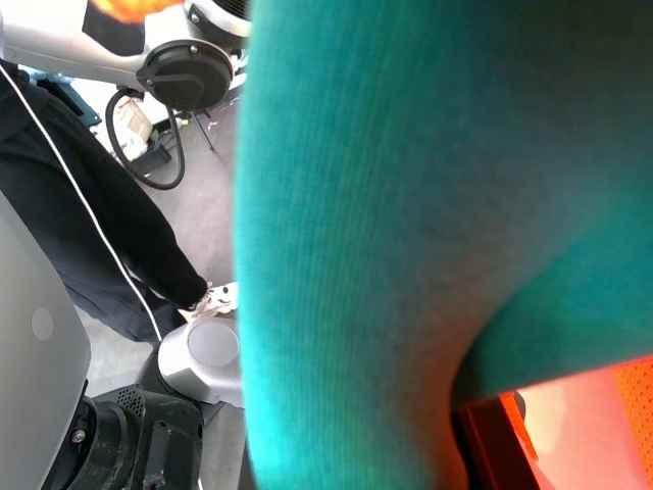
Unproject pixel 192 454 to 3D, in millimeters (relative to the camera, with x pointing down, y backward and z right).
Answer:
(168, -319, -104)

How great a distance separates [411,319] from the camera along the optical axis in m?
0.062

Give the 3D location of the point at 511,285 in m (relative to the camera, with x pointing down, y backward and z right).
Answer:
(0.006, -0.064, 0.030)

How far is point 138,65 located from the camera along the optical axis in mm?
310

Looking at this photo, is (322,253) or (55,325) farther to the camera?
(55,325)

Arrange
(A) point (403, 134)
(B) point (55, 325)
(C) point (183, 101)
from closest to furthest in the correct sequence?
1. (A) point (403, 134)
2. (B) point (55, 325)
3. (C) point (183, 101)

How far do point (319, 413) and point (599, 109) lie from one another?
60 mm

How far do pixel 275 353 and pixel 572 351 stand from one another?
5.1 centimetres

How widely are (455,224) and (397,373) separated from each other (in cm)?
2.5

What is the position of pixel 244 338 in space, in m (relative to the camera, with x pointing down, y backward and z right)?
(0.017, -0.072, -0.014)

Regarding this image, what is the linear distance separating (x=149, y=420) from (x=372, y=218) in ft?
1.014

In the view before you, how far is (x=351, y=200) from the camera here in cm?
6.0

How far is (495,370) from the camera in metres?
0.069

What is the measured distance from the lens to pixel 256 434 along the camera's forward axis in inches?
2.84

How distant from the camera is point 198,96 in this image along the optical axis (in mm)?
336

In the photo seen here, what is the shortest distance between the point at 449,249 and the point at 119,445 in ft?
0.974

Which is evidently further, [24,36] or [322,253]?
[24,36]

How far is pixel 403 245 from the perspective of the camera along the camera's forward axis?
61 millimetres

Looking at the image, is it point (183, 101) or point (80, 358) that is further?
point (183, 101)

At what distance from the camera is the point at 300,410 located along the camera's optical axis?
0.067m

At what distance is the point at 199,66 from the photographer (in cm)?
31.9

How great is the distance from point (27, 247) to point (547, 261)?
0.232 metres

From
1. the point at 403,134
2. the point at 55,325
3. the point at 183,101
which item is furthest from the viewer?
the point at 183,101
